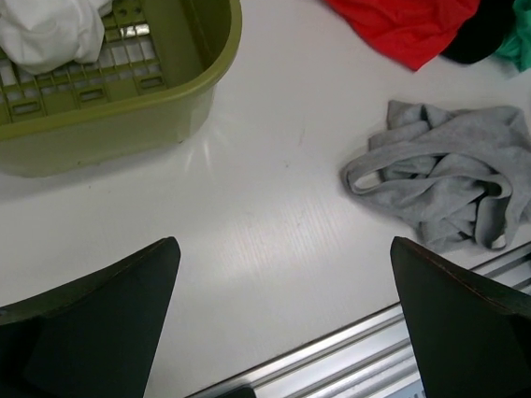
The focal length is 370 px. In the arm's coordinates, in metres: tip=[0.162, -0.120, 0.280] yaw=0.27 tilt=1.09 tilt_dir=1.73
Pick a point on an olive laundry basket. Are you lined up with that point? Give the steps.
Olive laundry basket: at (63, 120)
Spot straight below the gripper: (238, 262)
Error right in the image ≈ -0.128 m
Error up in the image ≈ 0.087 m
Image right, in the arm's axes = (cos(yaw), sin(yaw)) = (cos(0.27), sin(0.27)) = (0.964, 0.267)
Image up, in the arm's axes = (-sin(yaw), cos(yaw)) = (-0.267, 0.964)
Move = error right × image right + error up × image up = -0.128 × (0.964, 0.267) + 0.087 × (-0.267, 0.964) = (-0.147, 0.050) m
Goal = tip + move = (0.162, -0.120) + (-0.147, 0.050) = (0.015, -0.070) m
Distance to move = √((-0.147)² + 0.050²) = 0.155 m
Lined up (within 0.02 m)? 0.155 ≥ 0.02, so no
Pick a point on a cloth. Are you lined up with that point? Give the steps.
Cloth: at (461, 177)
Spot straight below the gripper: (238, 262)
Error right in the image ≈ 0.269 m
Error up in the image ≈ 0.102 m
Image right, in the arm's axes = (cos(yaw), sin(yaw)) = (cos(0.27), sin(0.27)) = (0.964, 0.267)
Image up, in the arm's axes = (-sin(yaw), cos(yaw)) = (-0.267, 0.964)
Move = error right × image right + error up × image up = 0.269 × (0.964, 0.267) + 0.102 × (-0.267, 0.964) = (0.232, 0.170) m
Goal = tip + move = (0.162, -0.120) + (0.232, 0.170) = (0.394, 0.050) m
Distance to move = √(0.232² + 0.170²) = 0.288 m
Lined up (within 0.02 m)? 0.288 ≥ 0.02, so no
